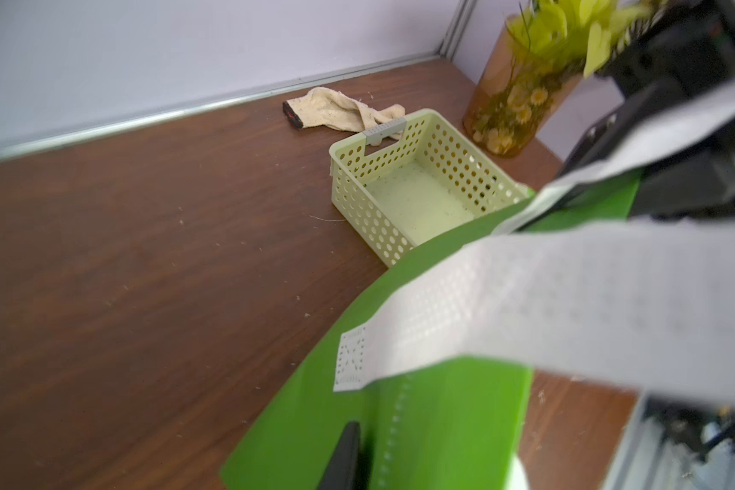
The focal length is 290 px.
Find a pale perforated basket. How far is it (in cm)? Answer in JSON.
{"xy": [407, 191], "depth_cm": 47.4}
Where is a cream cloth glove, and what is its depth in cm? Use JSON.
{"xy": [326, 107], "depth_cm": 50.7}
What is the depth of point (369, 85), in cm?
59.8
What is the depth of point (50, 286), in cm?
28.9
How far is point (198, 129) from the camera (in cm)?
43.3
